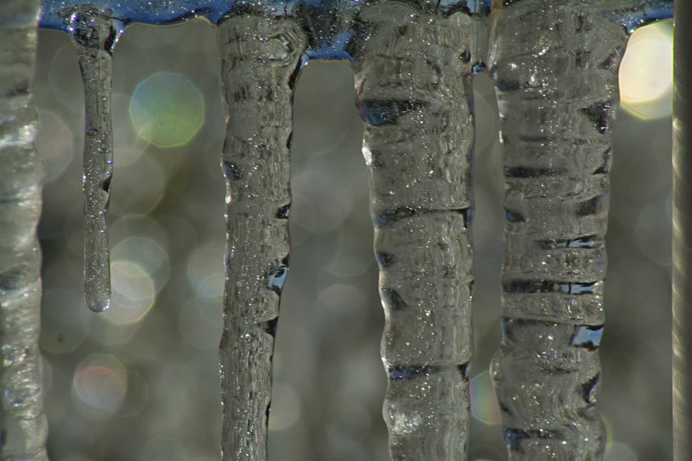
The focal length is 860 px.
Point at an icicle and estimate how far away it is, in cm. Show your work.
Position in the image: (95, 146)
Edges: (93, 9), (100, 312)
Apparent size = √((100 − 93)² + (312 − 9)²) = 303 px
Real size ≈ 7.0 cm
Depth = focal length × real size / apparent size = 860 × 7.0 / 303 = 19.9 cm
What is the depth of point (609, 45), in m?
0.17
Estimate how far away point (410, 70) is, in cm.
17.8
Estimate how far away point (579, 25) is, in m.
0.17
